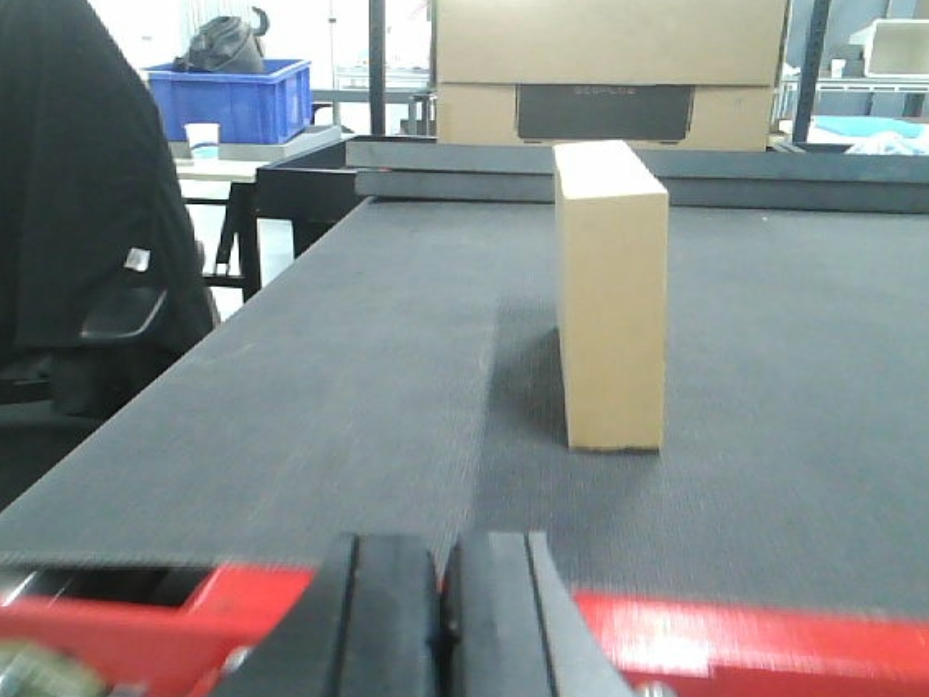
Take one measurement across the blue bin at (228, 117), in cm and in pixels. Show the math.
True size ≈ 14.5 cm
Endpoints: (228, 74), (228, 142)
Size in pixels = 142 - 74 = 68 px
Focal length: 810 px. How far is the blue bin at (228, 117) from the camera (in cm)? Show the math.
Depth = focal length · true size / size in pixels = 810 · 14.5 / 68 = 172.7 cm
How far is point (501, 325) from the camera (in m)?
0.677
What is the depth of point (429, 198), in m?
1.185
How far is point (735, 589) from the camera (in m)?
0.351
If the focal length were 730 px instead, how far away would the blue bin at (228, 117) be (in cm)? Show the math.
Depth = focal length · true size / size in pixels = 730 · 14.5 / 68 = 155.7 cm
